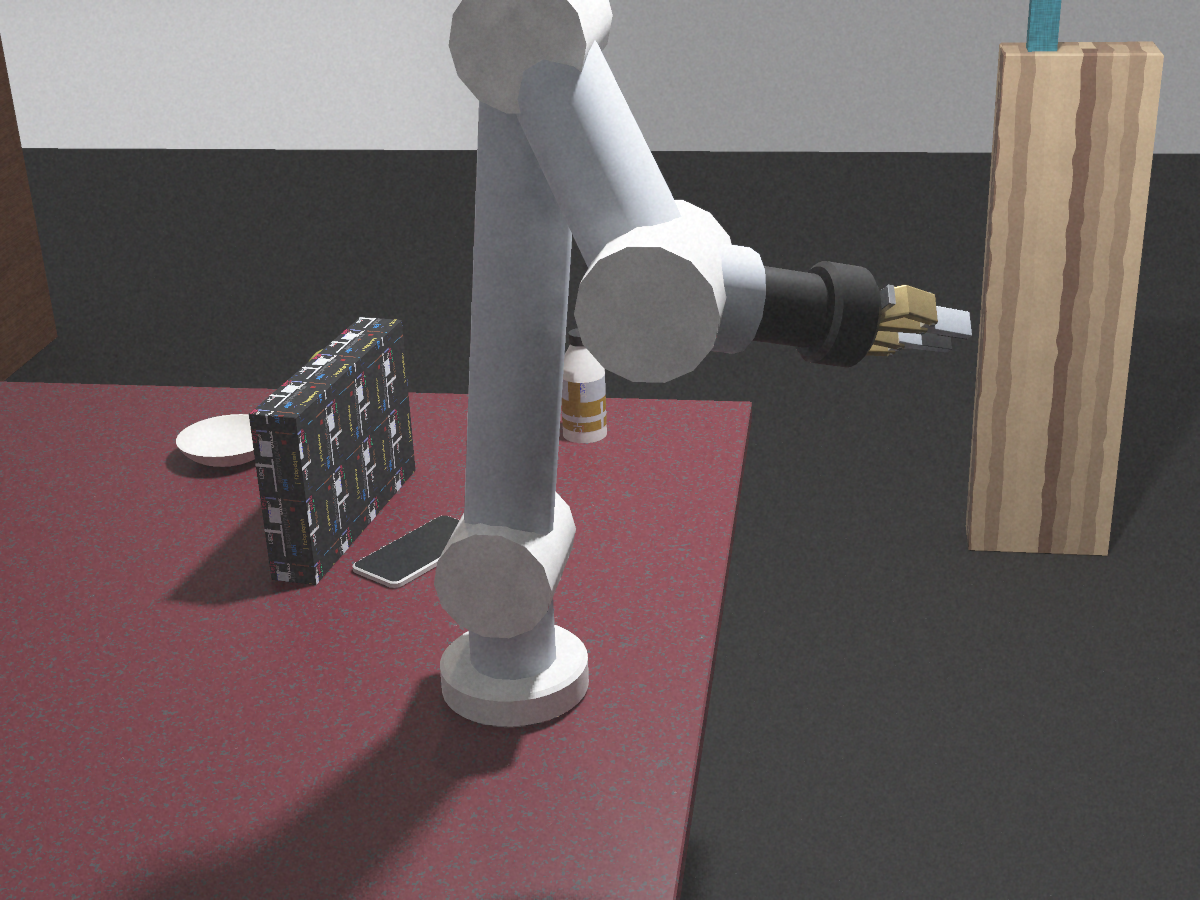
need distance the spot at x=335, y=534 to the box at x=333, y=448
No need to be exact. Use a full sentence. The distance from the spot at x=335, y=534 to the box at x=333, y=448 is 0.1 m.
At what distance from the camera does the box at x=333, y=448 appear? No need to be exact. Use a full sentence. The box at x=333, y=448 lies at roughly 1.7 m from the camera.
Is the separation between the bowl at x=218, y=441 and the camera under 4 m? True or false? true
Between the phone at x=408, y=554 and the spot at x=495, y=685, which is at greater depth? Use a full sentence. Seen from the camera, of the phone at x=408, y=554 and the spot at x=495, y=685 the further one is the phone at x=408, y=554.
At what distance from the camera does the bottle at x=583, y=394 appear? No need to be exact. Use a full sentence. The distance between the lens and the bottle at x=583, y=394 is 2.0 m.
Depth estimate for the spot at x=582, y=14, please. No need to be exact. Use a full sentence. From where the picture was taken, the spot at x=582, y=14 is about 1.2 m away.
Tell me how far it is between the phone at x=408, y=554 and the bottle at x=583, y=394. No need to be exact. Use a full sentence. Taking depth into account, the phone at x=408, y=554 and the bottle at x=583, y=394 are 0.4 m apart.
